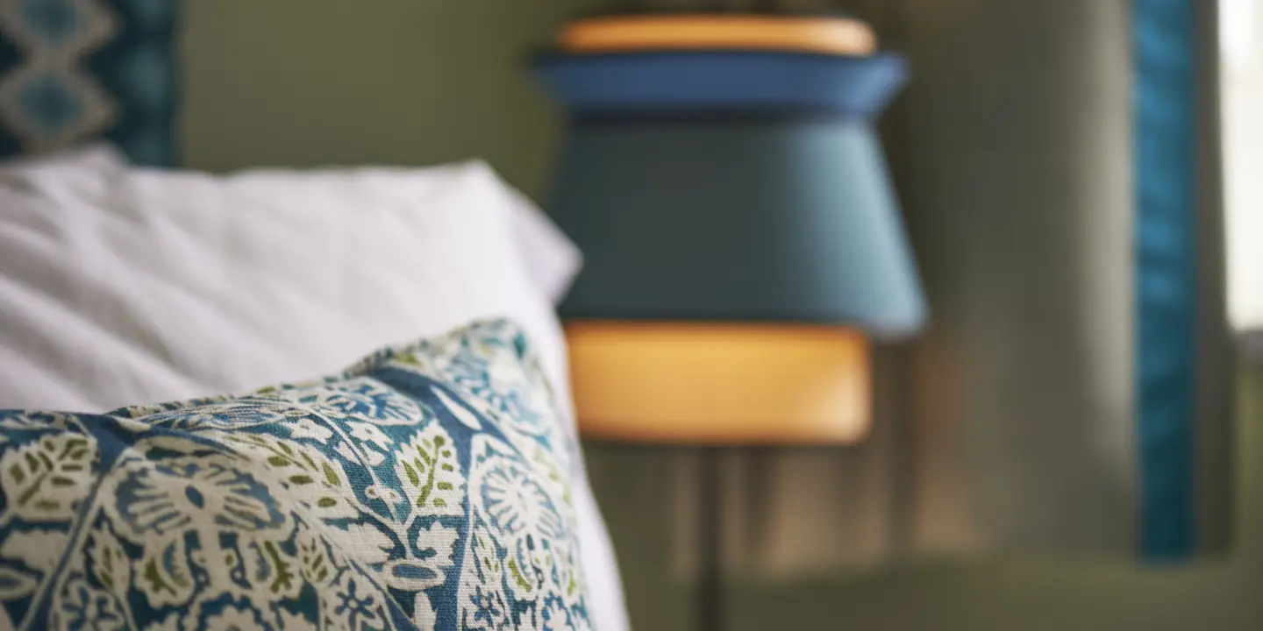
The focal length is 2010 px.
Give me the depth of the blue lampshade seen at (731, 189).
153.2 centimeters from the camera.

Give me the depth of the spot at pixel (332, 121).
163.7 centimeters from the camera.

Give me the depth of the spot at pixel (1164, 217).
176.9 centimeters from the camera.

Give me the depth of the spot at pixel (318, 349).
112.0 centimeters from the camera.

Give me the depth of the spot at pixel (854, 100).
158.6 centimeters from the camera.

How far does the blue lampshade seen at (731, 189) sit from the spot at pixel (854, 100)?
Around 13.6 centimeters.

